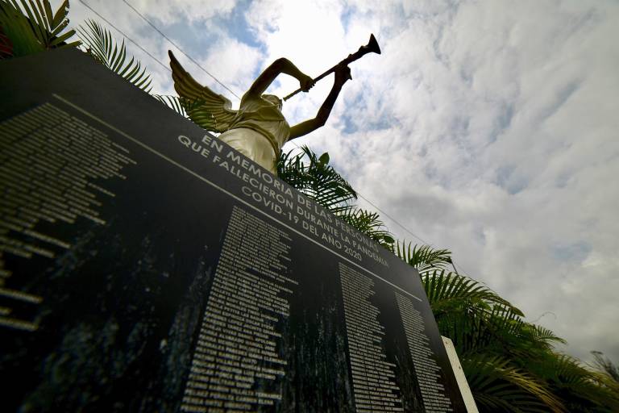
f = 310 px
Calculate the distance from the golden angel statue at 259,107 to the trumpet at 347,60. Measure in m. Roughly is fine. 0.6 m
